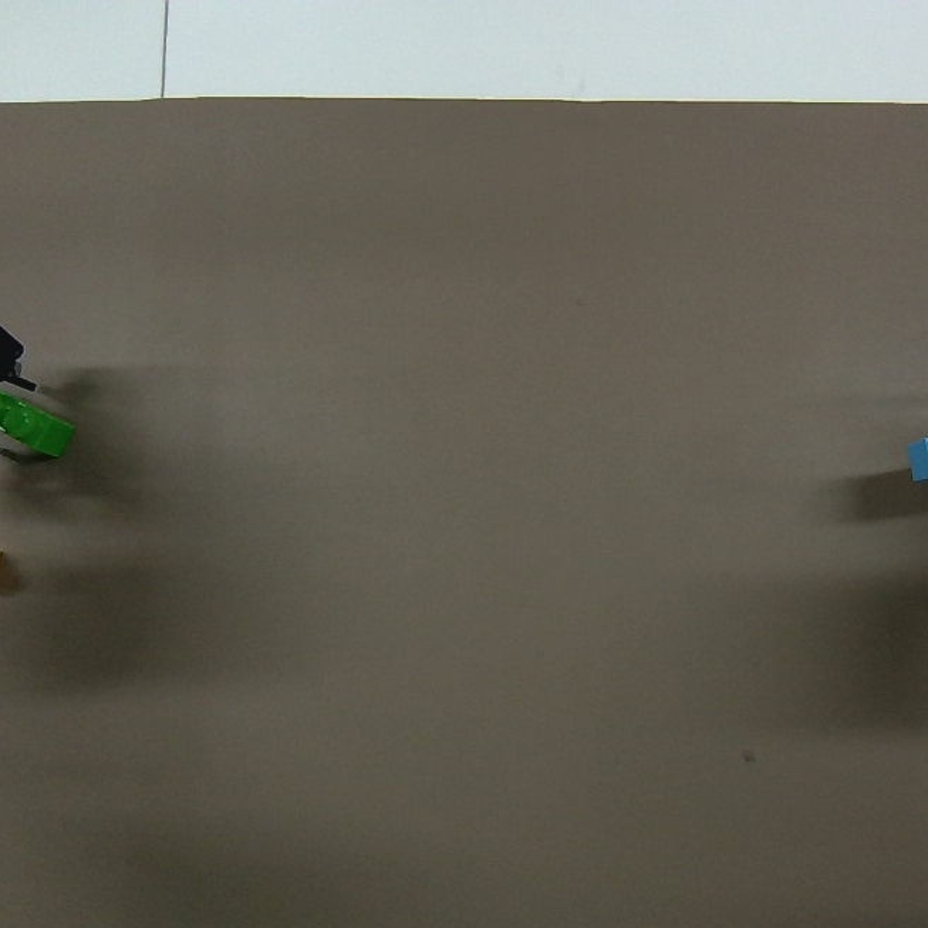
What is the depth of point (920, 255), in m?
0.886
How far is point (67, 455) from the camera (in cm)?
85.5
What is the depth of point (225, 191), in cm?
89.0
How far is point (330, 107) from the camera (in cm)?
89.4
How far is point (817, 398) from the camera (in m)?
0.872
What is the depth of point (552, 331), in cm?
87.8
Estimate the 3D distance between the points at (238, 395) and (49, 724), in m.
0.325
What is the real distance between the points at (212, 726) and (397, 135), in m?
0.554
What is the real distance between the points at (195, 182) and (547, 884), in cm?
69.6
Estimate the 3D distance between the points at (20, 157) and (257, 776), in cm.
60.3
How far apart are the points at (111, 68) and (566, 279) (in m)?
0.472
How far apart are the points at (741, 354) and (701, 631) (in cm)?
25.1
